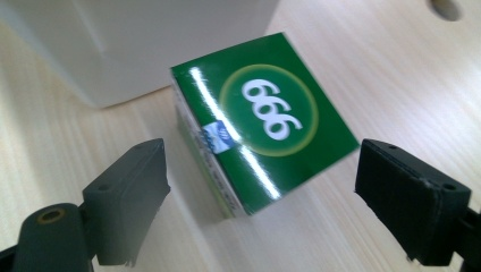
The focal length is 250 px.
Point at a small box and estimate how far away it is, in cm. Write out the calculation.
Position in the image: (264, 126)
Opposite edges: (221, 50), (297, 186)
Span in the image = sqrt((297 - 221)^2 + (186 - 50)^2) = 156 px
Real span: about 8.5 cm
Distance = focal length * real span / span in the image = 250 * 8.5 / 156 = 13.6 cm
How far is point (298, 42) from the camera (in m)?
0.257
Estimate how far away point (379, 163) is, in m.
0.085
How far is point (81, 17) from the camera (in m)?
0.110
